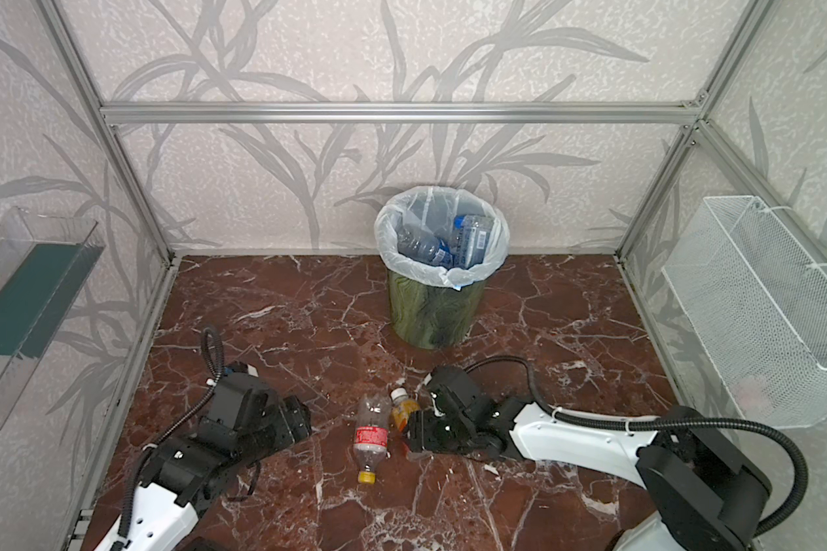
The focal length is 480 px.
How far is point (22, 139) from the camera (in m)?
0.790
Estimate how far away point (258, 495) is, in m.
0.852
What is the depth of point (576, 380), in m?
1.012
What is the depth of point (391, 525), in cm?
82.4
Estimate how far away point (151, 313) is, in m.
1.182
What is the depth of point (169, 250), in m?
1.262
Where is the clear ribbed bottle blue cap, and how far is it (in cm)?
(475, 231), 91.3 cm
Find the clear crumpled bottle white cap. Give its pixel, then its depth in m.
(414, 240), 0.978 m
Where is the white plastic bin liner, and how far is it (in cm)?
(440, 203), 98.8 cm
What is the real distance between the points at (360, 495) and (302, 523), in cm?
10.8
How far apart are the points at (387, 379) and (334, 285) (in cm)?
29.0
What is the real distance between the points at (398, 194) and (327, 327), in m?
0.343
